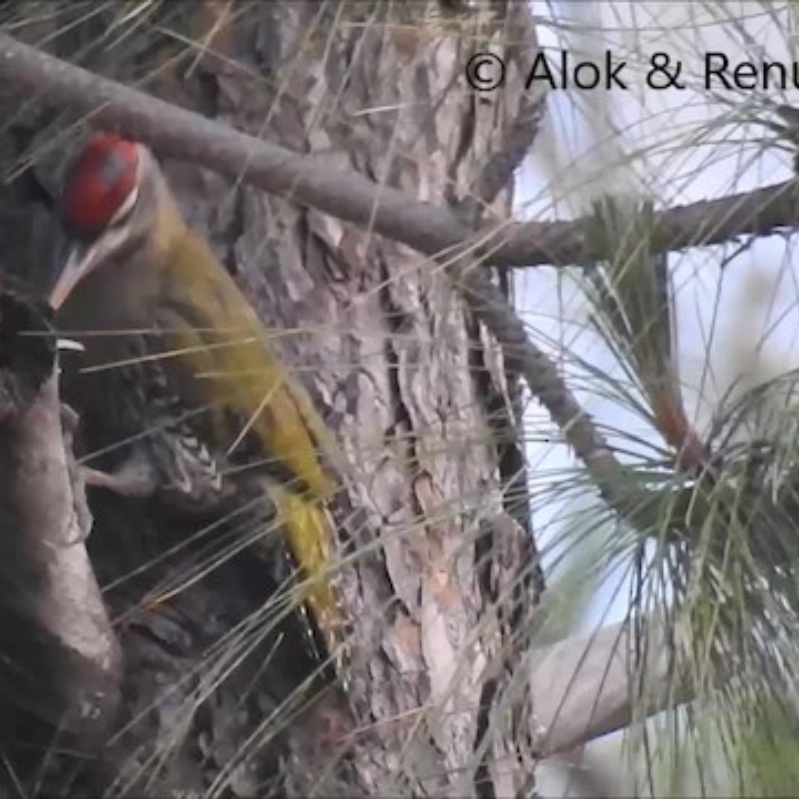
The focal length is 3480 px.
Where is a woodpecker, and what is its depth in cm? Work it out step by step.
Pixel: (183, 365)
Endpoints: (72, 165), (338, 653)
Span in pixels = sqrt((338 - 72)^2 + (653 - 165)^2) = 556 px
Physical span ≈ 27.6 cm
Distance = focal length * physical span / span in pixels = 3480 * 27.6 / 556 = 172.7 cm
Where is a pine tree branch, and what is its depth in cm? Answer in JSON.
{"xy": [12, 509], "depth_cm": 148.6}
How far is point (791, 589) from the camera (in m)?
1.455
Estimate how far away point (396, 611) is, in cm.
170.5
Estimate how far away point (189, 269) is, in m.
1.762
